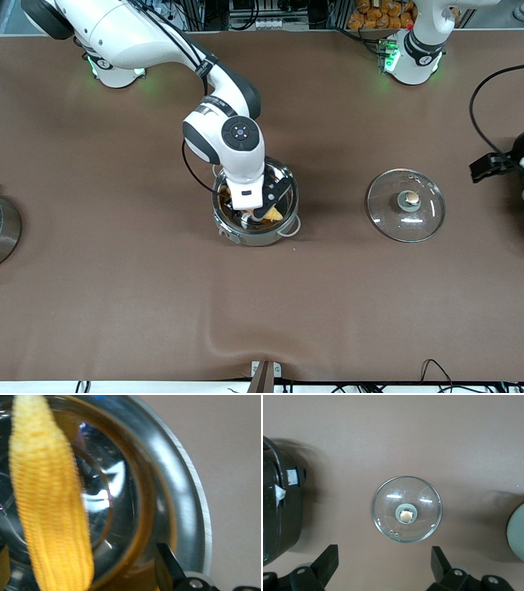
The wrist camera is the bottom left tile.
The corn at 50,514 is positioned to the gripper's left.
To point straight at the corn at 50,514, the robot's hand shifts in its camera picture up.
